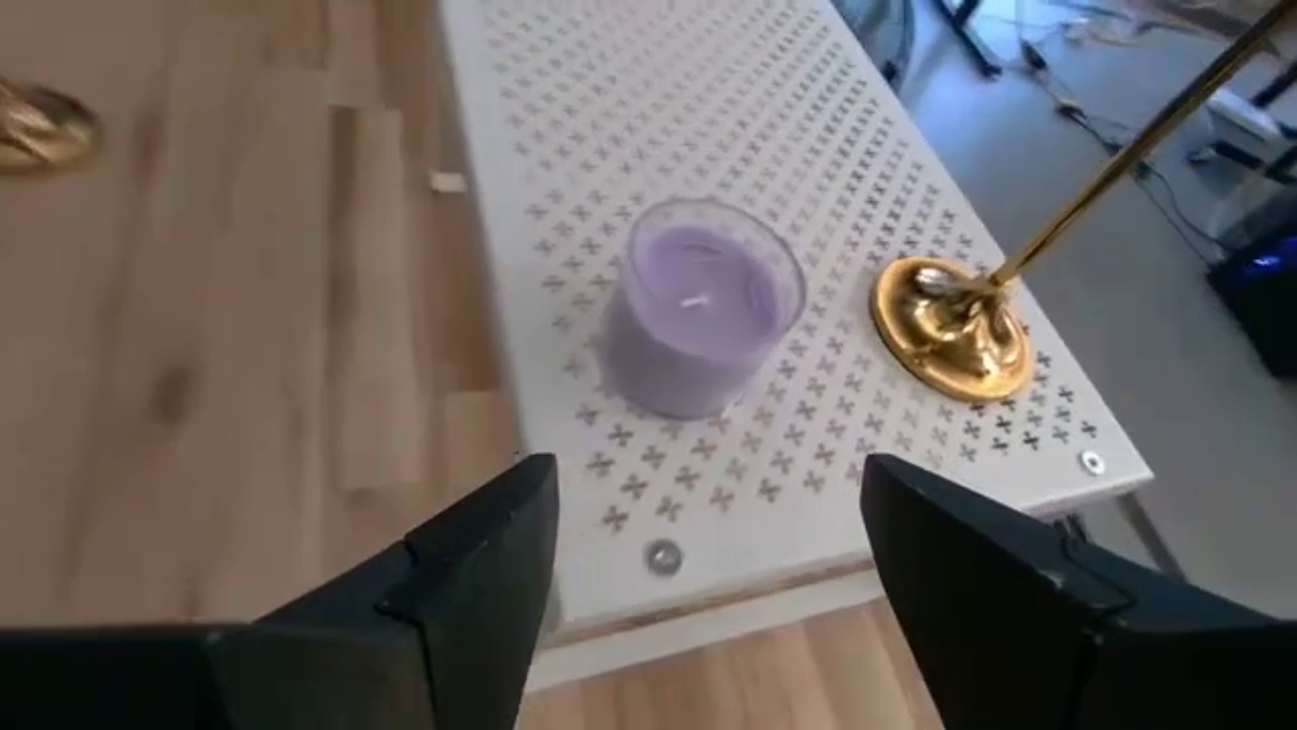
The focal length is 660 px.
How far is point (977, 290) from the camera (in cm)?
24.1
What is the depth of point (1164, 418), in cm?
189.1
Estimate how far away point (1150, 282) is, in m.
2.262
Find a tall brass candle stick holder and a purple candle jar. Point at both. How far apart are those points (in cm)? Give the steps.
Tall brass candle stick holder: pixel (51, 134), depth ≈ 35.5 cm
Purple candle jar: pixel (710, 297), depth ≈ 18.5 cm
Gap across the image ≈ 36.3 cm
Depth gap = 35.5 - 18.5 = 17.0 cm
Distance = √(gap across the image² + depth gap²) = √(36.3² + 17.0²) = 40.1 cm
